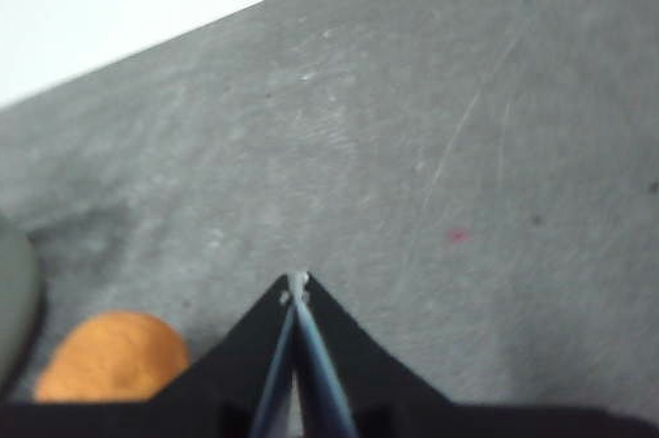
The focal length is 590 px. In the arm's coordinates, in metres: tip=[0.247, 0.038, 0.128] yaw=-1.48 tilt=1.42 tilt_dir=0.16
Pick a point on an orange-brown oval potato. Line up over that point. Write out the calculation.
Orange-brown oval potato: at (119, 356)
Going straight down, the gripper lands: below the picture
Offset right in the picture ≈ -0.106 m
Offset up in the picture ≈ 0.070 m
Picture right, in the arm's axes = (cos(yaw), sin(yaw)) = (cos(-1.48), sin(-1.48)) = (0.091, -0.996)
Picture up, in the arm's axes = (-sin(yaw), cos(yaw)) = (0.996, 0.091)
Move = offset right × picture right + offset up × picture up = -0.106 × (0.091, -0.996) + 0.070 × (0.996, 0.091) = (0.060, 0.112) m
Target = tip + move = (0.247, 0.038) + (0.060, 0.112) = (0.307, 0.150) m
Length of the move = √(0.060² + 0.112²) = 0.127 m
Lined up before the move (within 0.02 m)? 0.127 ≥ 0.02, so no
